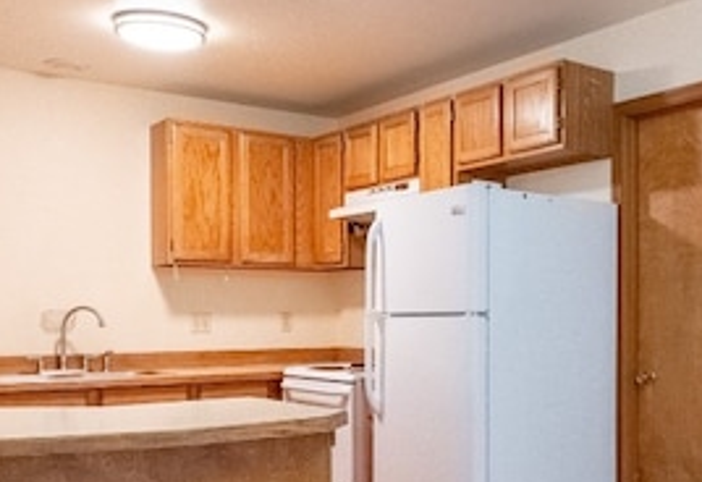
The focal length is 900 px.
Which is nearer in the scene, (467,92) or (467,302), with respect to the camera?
(467,302)

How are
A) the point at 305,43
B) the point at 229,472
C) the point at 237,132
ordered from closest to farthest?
the point at 229,472 → the point at 305,43 → the point at 237,132

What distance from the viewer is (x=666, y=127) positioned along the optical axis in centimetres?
383

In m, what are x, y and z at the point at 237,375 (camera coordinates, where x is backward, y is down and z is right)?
(-4.72, 0.71, -0.59)

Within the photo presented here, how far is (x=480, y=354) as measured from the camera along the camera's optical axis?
3462mm

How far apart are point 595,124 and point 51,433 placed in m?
2.66

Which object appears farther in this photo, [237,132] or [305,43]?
[237,132]

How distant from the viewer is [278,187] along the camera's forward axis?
17.3ft

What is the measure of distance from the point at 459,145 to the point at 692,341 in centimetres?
141

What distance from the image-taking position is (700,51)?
3609mm

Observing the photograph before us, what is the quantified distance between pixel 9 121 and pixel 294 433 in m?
3.03

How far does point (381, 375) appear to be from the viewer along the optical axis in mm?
3953

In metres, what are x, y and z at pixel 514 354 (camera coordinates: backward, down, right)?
(-3.56, 0.45, 0.65)

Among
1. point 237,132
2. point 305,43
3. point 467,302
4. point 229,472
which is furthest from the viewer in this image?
point 237,132

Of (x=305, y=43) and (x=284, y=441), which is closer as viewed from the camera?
(x=284, y=441)

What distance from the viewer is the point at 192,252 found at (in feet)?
16.2

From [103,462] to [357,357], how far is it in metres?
3.51

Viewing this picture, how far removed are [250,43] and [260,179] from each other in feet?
3.64

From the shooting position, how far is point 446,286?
3585 mm

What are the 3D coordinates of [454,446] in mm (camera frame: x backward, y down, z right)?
(-3512, 806, 408)

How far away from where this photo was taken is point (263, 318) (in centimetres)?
552

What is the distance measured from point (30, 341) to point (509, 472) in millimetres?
2621

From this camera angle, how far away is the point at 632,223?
3936 mm
